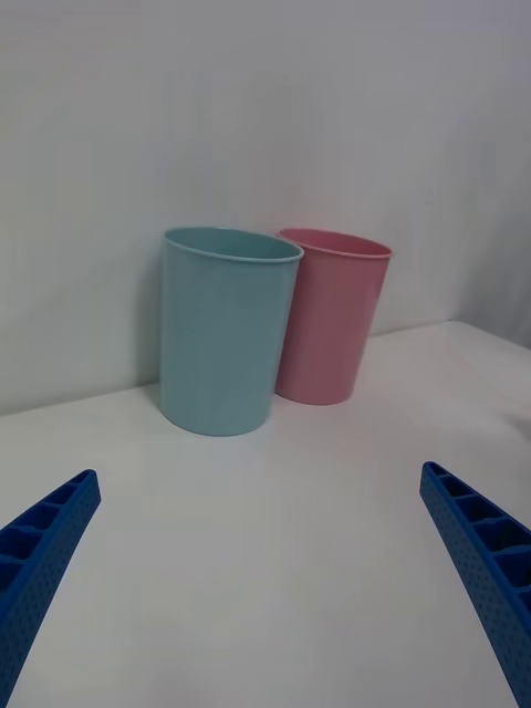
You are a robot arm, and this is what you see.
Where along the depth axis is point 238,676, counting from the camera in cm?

roughly 28.0 cm

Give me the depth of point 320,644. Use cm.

roughly 30.7 cm

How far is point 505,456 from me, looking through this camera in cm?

roughly 56.3 cm

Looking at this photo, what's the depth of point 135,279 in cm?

roughly 53.5 cm

